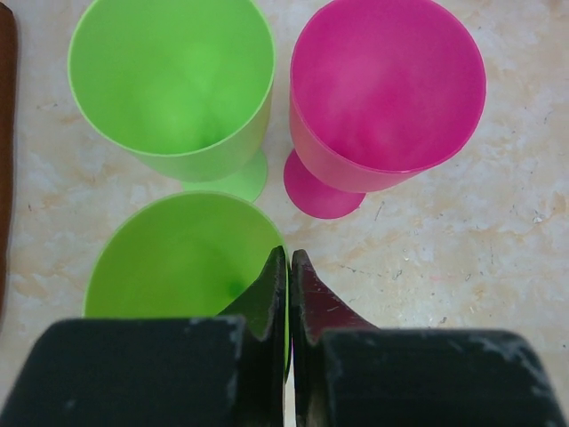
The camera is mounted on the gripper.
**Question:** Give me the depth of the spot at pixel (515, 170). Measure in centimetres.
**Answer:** 31.5 centimetres

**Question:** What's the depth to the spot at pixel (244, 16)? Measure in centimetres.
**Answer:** 15.2 centimetres

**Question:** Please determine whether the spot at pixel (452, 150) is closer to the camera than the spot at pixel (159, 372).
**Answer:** no

